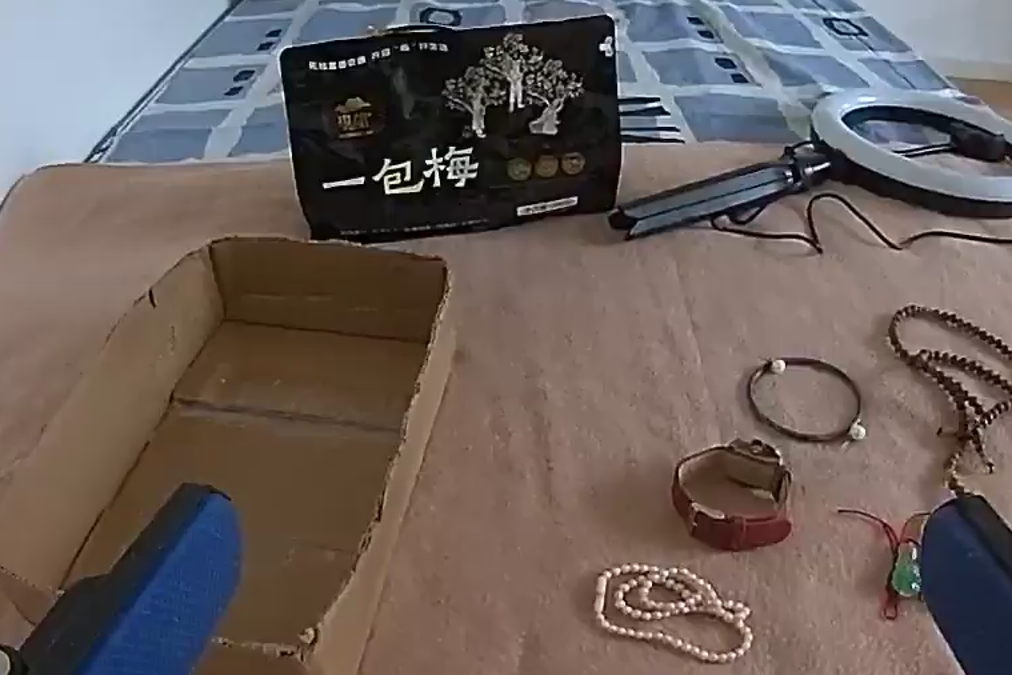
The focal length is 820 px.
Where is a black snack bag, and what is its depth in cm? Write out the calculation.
Pixel: (410, 128)
Edge pixels: (290, 143), (617, 111)
Apparent span = √((617 − 290)² + (143 − 111)²) = 329 px
Real span ≈ 23.4 cm
Depth = focal length × real span / apparent span = 820 × 23.4 / 329 = 58.3 cm
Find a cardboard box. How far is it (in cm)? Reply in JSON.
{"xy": [276, 375], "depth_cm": 45.6}
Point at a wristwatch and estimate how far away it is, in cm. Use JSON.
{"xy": [751, 466], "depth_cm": 40.2}
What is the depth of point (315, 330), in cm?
49.3
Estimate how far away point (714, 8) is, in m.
1.128
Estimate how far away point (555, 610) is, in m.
0.343
